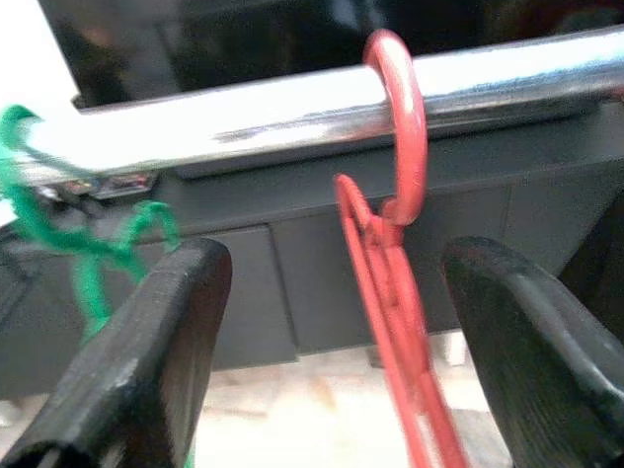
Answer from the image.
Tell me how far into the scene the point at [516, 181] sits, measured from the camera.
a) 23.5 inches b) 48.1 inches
a
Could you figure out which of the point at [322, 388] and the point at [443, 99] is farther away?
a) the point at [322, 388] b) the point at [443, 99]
a
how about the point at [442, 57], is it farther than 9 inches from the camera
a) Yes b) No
b
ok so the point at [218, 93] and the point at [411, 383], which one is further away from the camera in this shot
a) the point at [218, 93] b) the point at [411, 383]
b
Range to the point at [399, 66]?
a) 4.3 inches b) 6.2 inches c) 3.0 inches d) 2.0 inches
a
